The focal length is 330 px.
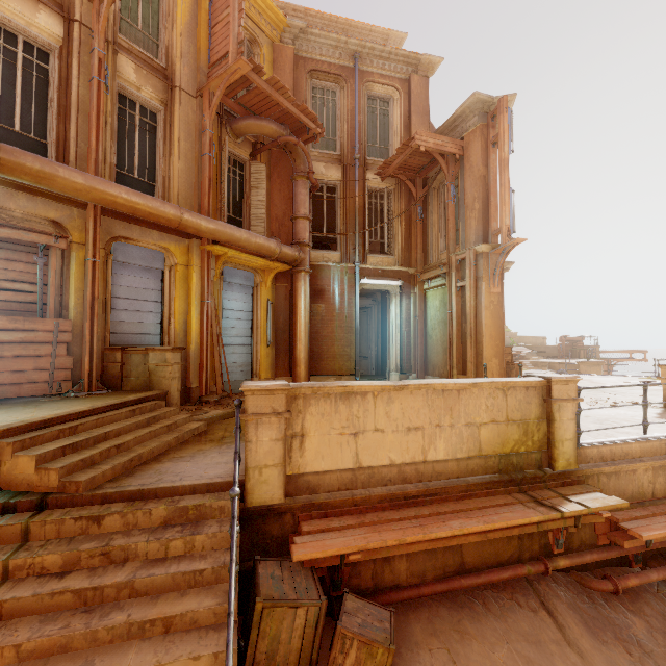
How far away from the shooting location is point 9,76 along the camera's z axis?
6551mm

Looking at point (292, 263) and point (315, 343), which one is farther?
point (315, 343)

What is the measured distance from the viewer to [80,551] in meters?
3.28

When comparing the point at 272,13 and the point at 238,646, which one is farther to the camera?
the point at 272,13

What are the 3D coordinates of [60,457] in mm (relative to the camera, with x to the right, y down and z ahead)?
(-3409, 1558, 4172)

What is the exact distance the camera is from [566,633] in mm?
4371

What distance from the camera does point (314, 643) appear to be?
10.9 feet

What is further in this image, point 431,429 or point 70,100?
point 70,100

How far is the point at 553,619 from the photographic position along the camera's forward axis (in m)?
4.49

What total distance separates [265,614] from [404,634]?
192cm

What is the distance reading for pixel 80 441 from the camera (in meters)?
4.46

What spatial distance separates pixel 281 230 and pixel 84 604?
10573 mm

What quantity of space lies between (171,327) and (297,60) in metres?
10.9

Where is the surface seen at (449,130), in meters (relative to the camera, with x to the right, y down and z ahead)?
(3.94, -6.87, 11.30)

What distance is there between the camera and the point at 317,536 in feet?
12.8

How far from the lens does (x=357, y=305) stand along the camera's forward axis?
12273 millimetres

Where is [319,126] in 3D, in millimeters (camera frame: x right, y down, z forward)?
(-432, -6853, 11047)

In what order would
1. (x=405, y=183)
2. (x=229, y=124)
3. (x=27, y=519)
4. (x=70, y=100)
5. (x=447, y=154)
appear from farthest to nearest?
(x=405, y=183) > (x=447, y=154) > (x=229, y=124) > (x=70, y=100) > (x=27, y=519)

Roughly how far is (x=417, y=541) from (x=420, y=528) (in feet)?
1.38

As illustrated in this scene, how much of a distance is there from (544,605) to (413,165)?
12.7m

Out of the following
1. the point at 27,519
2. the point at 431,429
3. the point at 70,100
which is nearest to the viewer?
the point at 27,519

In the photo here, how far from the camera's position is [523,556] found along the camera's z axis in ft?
16.7

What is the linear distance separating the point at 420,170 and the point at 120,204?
10.3 meters
